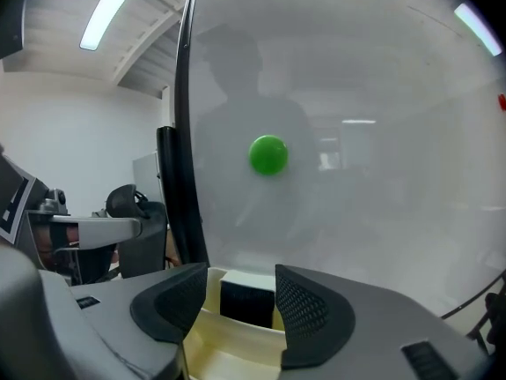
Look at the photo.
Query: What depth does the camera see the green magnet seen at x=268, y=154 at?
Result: 0.104 m
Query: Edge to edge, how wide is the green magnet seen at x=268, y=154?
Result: 0.033 m
